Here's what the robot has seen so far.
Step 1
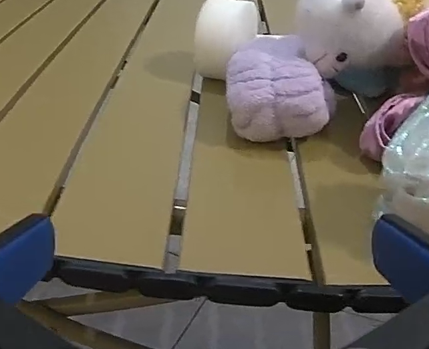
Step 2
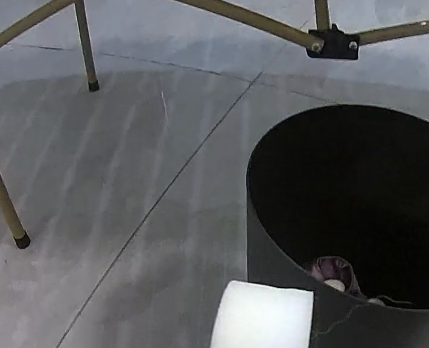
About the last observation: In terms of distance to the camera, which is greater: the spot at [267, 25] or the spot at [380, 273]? Of the two, the spot at [267, 25] and the spot at [380, 273], the farther is the spot at [380, 273].
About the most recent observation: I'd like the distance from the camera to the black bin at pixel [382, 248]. From where the picture was taken, the black bin at pixel [382, 248] is about 19.3 in away.
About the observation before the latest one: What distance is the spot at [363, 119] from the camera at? The camera depth at the spot at [363, 119] is 12.9 in.
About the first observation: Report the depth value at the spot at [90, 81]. Measured from the camera, the spot at [90, 81] is 13.8 in away.
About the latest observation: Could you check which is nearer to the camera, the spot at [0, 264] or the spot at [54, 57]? Between the spot at [0, 264] and the spot at [54, 57], the one closer to the camera is the spot at [0, 264].
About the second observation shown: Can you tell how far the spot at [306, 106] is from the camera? From where the picture was taken, the spot at [306, 106] is about 35.3 in away.
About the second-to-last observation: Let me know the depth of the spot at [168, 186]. From the lens, the spot at [168, 186] is about 9.9 in away.
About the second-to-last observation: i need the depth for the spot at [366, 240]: The distance from the camera to the spot at [366, 240] is 8.9 in.
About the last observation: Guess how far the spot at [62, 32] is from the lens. The photo places the spot at [62, 32] at a depth of 48.7 in.
